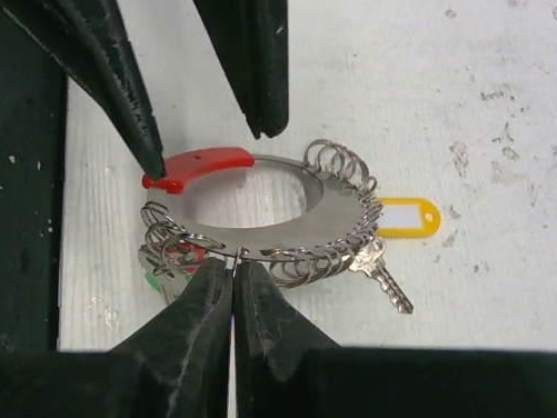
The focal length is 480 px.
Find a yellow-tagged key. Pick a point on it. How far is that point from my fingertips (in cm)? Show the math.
Where the fingertips would meet: pixel (232, 273), depth ≈ 14.9 cm
Yellow-tagged key: pixel (410, 219), depth ≈ 26.9 cm
Forward = object depth − fingertip depth = 26.9 − 14.9 = 12.0 cm
Right of the fingertips ≈ 9.7 cm
Down from the fingertips ≈ -1.5 cm
Distance = √(forward² + right² + down²) = √(12.0² + 9.7² + (-1.5)²) = 15.5 cm
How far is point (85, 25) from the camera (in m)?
0.11
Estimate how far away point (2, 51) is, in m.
0.28
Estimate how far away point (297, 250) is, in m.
0.17
